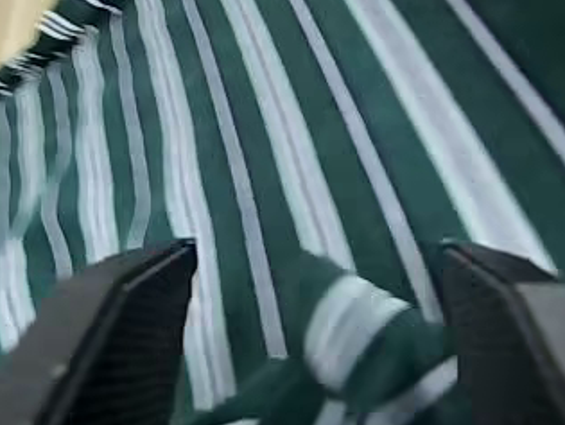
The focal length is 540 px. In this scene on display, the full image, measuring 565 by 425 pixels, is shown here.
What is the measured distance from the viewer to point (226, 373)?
0.136 m

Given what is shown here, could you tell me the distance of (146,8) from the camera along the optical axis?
237 mm

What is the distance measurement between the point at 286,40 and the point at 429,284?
0.323 ft

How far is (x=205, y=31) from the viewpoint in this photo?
0.204 meters

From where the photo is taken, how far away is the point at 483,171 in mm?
121

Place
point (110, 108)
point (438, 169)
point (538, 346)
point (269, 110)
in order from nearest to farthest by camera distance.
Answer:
point (538, 346)
point (438, 169)
point (269, 110)
point (110, 108)

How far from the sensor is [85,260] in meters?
0.186

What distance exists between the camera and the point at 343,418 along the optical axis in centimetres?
11.2

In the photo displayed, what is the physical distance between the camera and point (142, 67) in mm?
219

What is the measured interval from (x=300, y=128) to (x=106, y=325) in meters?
0.101

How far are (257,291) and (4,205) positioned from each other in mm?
144

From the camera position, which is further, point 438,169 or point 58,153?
point 58,153

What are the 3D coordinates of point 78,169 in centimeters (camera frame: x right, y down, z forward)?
(-7.9, -1.7, 21.3)

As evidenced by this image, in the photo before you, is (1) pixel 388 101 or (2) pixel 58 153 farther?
(2) pixel 58 153

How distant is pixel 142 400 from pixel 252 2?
0.157m

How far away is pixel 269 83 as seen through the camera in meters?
0.173

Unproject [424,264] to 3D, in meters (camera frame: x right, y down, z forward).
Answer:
(0.032, 0.012, 0.120)

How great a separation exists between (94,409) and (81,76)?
0.695ft

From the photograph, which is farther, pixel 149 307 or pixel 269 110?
pixel 269 110

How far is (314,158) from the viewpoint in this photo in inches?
5.91

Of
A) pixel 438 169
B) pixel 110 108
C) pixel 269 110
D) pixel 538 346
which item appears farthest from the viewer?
pixel 110 108

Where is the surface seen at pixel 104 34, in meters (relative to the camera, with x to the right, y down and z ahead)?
(-0.081, -0.082, 0.250)

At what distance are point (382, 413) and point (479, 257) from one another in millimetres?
39
